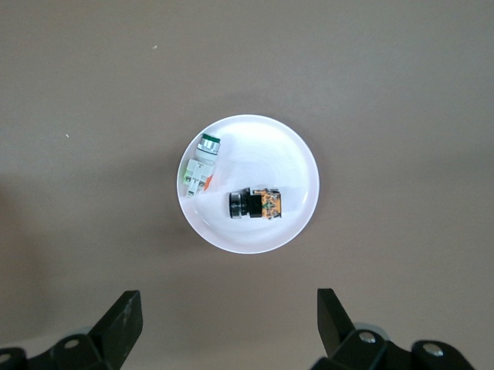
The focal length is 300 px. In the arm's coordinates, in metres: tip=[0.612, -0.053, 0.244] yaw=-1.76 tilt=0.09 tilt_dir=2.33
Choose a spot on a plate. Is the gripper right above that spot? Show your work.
Plate: pixel (263, 154)
Spot straight below the gripper: (247, 201)
Offset right in the picture ≈ 0.021 m
Offset up in the picture ≈ 0.057 m
Picture right, in the arm's axes = (cos(yaw), sin(yaw)) = (cos(-1.76), sin(-1.76)) = (-0.188, -0.982)
Picture up, in the arm's axes = (-sin(yaw), cos(yaw)) = (0.982, -0.188)
Move = offset right × picture right + offset up × picture up = 0.021 × (-0.188, -0.982) + 0.057 × (0.982, -0.188) = (0.052, -0.031) m
Goal = tip + move = (0.612, -0.053) + (0.052, -0.031) = (0.664, -0.084) m
Distance to move = √(0.052² + (-0.031)²) = 0.061 m
Lined up (within 0.02 m)? 0.061 ≥ 0.02, so no
